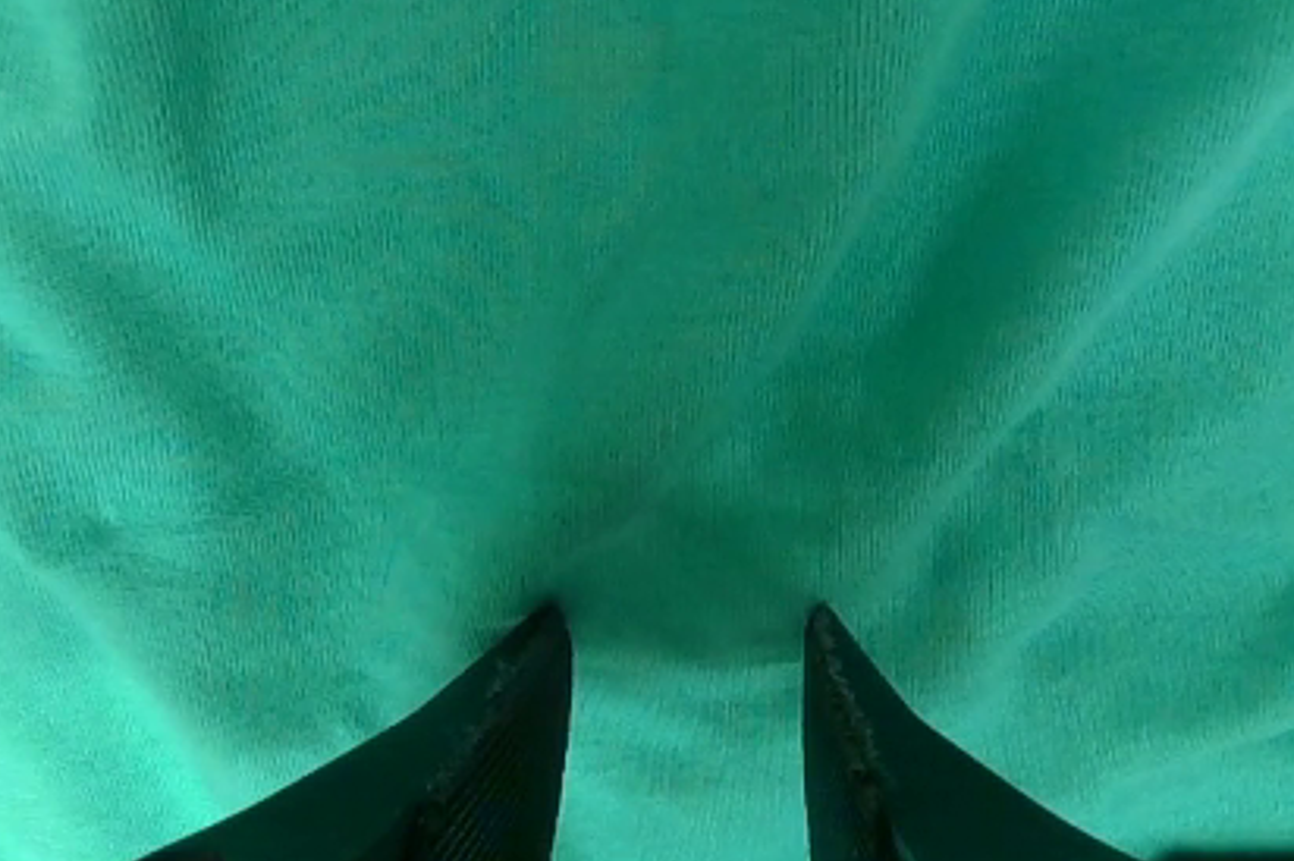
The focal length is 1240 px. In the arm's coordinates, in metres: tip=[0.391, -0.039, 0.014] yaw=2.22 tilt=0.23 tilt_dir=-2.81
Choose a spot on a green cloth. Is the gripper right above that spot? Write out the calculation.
Green cloth: pixel (1088, 205)
Going straight down, the gripper lands at: (678, 624)
Gap right in the image ≈ 0.037 m
Gap up in the image ≈ 0.059 m
Image right, in the arm's axes = (cos(yaw), sin(yaw)) = (cos(2.22), sin(2.22)) = (-0.605, 0.797)
Image up, in the arm's axes = (-sin(yaw), cos(yaw)) = (-0.797, -0.605)
Move = gap right * image right + gap up * image up = 0.037 * (-0.605, 0.797) + 0.059 * (-0.797, -0.605) = (-0.069, -0.006) m
New position = tip + move = (0.391, -0.039) + (-0.069, -0.006) = (0.322, -0.045) m
Distance to move = sqrt((-0.069)^2 + (-0.006)^2) = 0.069 m
Lined up (within 0.02 m)? 0.069 >= 0.02, so no
